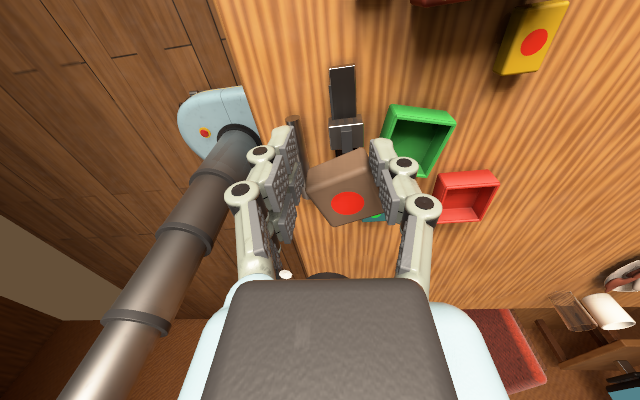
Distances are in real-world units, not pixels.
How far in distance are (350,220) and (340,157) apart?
5.0 cm

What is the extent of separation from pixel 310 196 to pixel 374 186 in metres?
0.045

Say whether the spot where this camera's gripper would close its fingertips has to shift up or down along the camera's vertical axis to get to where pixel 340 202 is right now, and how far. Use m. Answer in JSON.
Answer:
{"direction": "down", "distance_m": 0.027}

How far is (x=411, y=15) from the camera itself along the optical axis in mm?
267

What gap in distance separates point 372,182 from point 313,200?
4.4 cm

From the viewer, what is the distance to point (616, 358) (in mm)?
1824

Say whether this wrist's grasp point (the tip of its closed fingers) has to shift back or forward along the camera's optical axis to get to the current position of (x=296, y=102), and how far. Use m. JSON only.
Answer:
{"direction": "forward", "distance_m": 0.198}

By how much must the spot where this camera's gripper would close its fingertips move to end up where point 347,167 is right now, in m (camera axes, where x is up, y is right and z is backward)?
(-0.003, 0.010, -0.008)

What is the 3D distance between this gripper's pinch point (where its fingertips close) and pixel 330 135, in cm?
20.8

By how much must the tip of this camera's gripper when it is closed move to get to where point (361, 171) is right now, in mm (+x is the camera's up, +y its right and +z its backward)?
(-7, 18, -1)

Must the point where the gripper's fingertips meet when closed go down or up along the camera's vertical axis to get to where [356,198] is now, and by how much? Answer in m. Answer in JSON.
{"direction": "down", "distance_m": 0.024}

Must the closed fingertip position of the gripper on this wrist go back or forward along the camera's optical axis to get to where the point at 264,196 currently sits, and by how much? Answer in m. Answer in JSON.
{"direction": "back", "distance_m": 0.040}

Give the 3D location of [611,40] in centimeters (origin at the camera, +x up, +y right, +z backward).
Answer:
(19.6, 35.8, -27.6)

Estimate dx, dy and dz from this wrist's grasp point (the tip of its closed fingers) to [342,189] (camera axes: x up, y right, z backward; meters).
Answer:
(-0.018, 0.007, -0.011)

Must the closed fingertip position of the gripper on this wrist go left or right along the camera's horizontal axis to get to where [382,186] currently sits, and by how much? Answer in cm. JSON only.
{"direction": "right", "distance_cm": 2.3}

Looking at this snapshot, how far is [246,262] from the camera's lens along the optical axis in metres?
0.073

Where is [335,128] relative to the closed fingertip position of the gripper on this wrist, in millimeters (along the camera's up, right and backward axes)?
(80, 14, -187)

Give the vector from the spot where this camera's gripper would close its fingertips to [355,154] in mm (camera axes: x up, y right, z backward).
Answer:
(7, 16, -13)

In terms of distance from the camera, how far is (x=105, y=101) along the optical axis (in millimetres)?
1137

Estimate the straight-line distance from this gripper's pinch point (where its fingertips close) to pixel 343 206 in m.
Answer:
0.038
